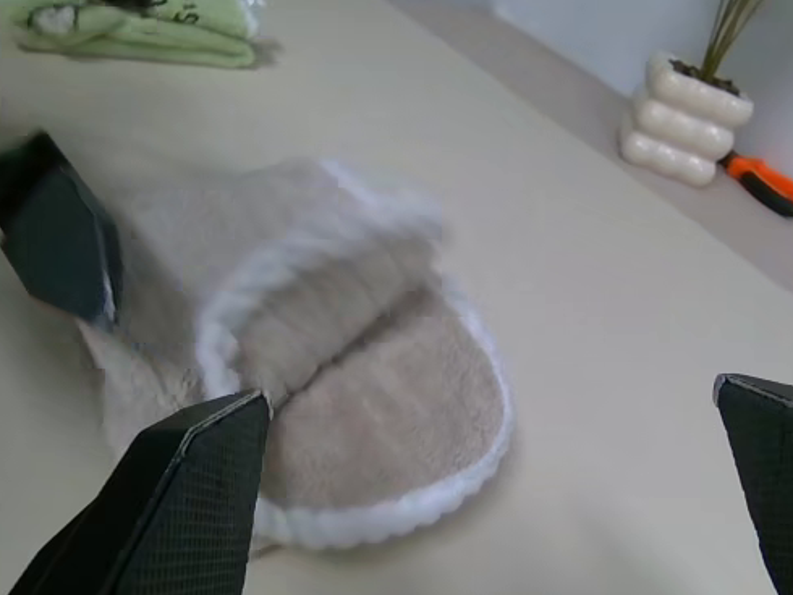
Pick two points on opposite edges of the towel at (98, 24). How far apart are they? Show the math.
True span: about 14.8 cm
Opposite edges: (12, 24), (256, 24)
Span in the image = 256 - 12 = 244 px
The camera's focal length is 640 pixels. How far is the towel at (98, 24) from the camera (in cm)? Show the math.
Distance = focal length * true span / span in the image = 640 * 14.8 / 244 = 38.8 cm
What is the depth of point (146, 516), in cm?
6.4
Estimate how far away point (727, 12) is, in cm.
51.8
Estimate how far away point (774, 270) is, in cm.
47.0
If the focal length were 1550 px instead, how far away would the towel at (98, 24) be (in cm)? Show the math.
Distance = focal length * true span / span in the image = 1550 * 14.8 / 244 = 94.0 cm
